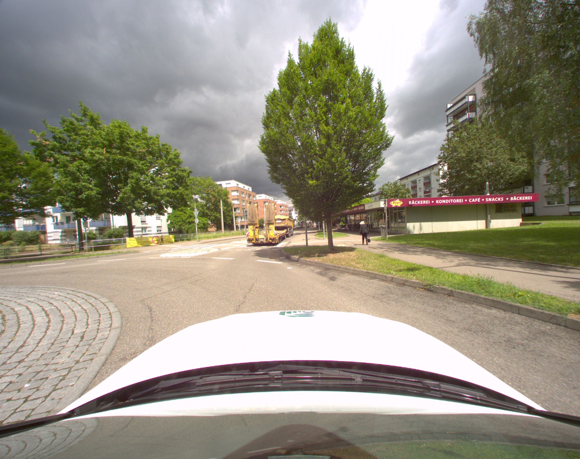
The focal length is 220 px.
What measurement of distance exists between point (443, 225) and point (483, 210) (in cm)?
404

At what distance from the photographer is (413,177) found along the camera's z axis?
254 ft

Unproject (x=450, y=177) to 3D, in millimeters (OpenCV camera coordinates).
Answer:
(22619, -7177, 31422)

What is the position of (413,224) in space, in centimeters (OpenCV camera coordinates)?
(1145, -37, 2074)

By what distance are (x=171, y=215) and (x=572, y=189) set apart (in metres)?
50.0

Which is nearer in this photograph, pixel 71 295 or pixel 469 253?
pixel 71 295

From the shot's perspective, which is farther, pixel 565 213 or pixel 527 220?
pixel 565 213

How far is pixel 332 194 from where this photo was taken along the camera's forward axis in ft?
33.8

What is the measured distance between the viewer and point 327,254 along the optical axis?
10.0m

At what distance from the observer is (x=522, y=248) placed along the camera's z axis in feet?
26.2

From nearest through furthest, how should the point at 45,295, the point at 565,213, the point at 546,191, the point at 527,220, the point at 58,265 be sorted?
the point at 45,295 < the point at 546,191 < the point at 58,265 < the point at 527,220 < the point at 565,213

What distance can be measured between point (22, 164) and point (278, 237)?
1614 centimetres

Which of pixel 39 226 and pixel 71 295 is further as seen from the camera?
pixel 39 226

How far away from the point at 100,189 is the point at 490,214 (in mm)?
35704

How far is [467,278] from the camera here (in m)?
4.79

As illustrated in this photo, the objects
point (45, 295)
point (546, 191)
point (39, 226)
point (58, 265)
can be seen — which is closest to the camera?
point (45, 295)

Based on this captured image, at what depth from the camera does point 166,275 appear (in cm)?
792

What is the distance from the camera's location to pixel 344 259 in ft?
28.8

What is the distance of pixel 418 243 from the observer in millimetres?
11954

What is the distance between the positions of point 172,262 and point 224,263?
3.27 metres

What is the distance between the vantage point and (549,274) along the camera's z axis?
16.3ft

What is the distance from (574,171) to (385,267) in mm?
6742

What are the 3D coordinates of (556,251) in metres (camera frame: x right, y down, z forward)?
(8.46, 0.74, 7.00)
